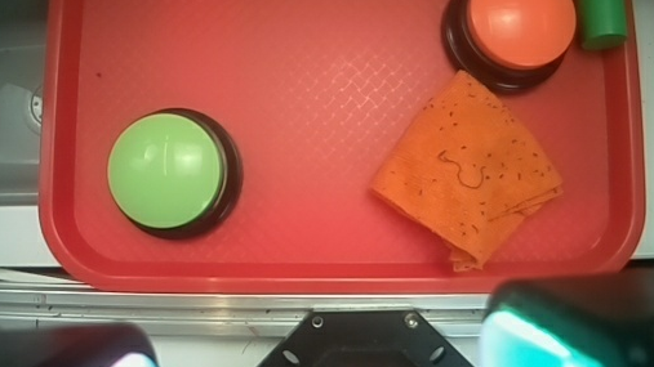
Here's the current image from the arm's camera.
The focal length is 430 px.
For a two-finger grasp, how wide is the orange rag?
a. 0.055 m
b. 0.030 m
c. 0.102 m
d. 0.016 m
c. 0.102 m
what's the real distance the orange button @ (523, 13) to the red tray @ (320, 37)
a. 0.284 m
b. 0.133 m
b. 0.133 m
Calculate the distance from the green button @ (165, 170) to the orange rag @ (467, 168).
a. 0.129 m
b. 0.182 m
b. 0.182 m
